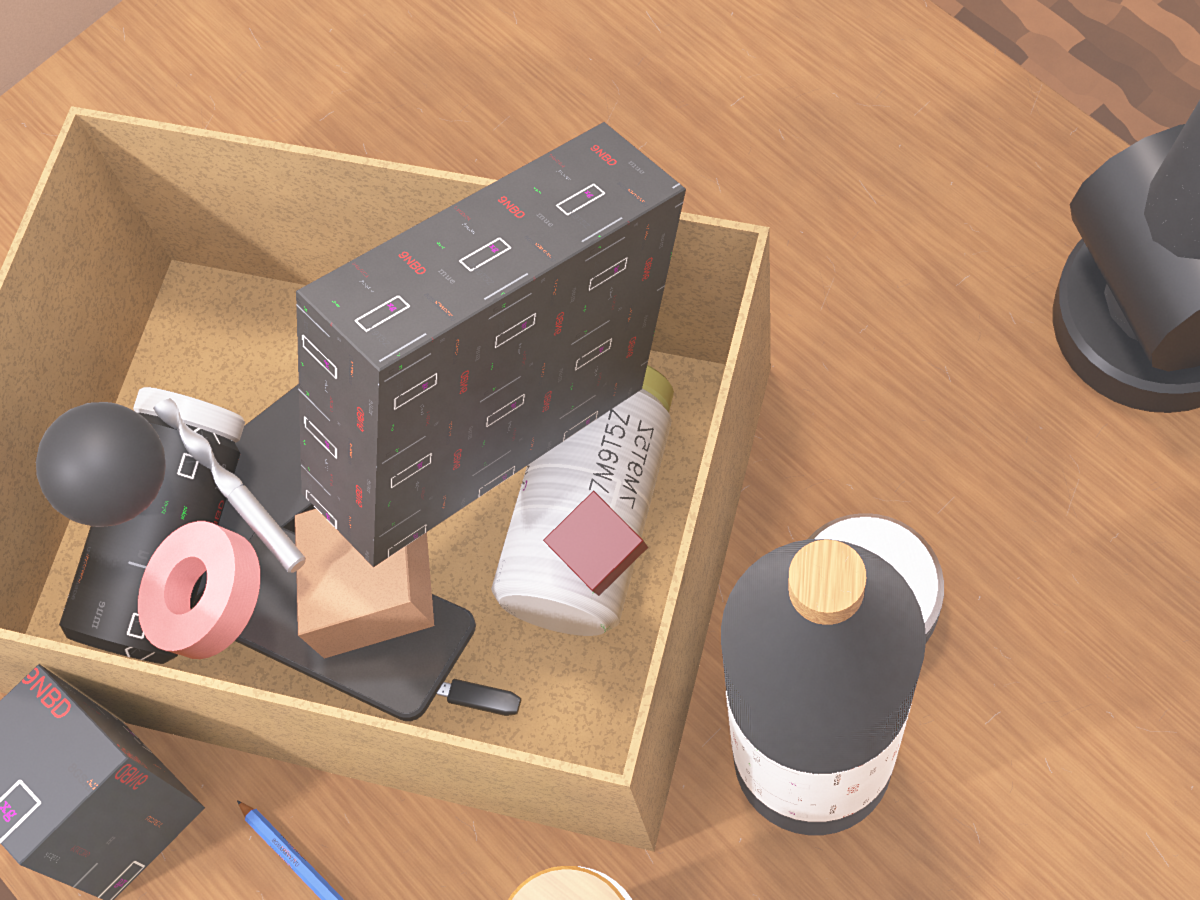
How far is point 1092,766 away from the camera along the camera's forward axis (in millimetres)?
940

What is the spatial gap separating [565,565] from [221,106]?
44.5 centimetres

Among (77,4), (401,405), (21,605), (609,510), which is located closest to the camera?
(401,405)

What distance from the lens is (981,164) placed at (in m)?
1.093

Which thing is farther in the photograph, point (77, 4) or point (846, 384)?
point (77, 4)

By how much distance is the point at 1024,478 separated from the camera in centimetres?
100.8

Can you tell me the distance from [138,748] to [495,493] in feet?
0.824

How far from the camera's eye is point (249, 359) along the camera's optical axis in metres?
1.085

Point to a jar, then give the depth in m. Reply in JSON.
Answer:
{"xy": [559, 487], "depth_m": 0.952}

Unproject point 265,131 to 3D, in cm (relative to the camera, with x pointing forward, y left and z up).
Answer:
(115.5, 22.4, 21.4)

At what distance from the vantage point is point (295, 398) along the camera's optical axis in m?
1.042

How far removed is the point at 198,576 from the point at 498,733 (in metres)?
0.189

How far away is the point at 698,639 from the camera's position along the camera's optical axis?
95.2 cm

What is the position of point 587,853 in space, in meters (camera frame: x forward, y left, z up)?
(0.948, 0.007, -0.222)

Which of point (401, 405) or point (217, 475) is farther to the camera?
point (217, 475)

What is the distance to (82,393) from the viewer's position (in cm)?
103.8

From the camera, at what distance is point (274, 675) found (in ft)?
3.287

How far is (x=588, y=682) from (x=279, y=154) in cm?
34.3
